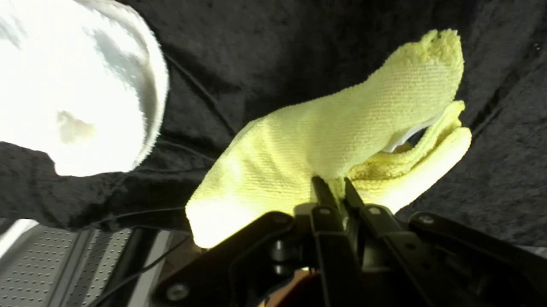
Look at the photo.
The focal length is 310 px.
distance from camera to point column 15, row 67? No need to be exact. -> Close to 19 cm.
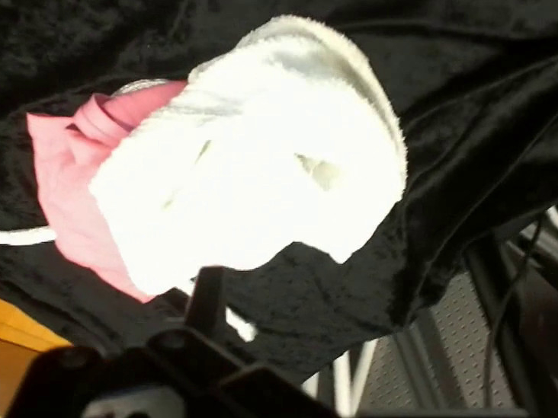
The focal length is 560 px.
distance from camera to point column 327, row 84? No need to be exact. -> Close to 34 cm.
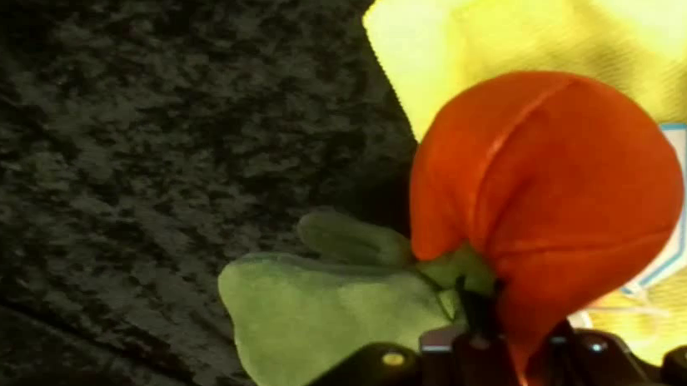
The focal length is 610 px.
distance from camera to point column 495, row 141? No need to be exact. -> Close to 14 cm.
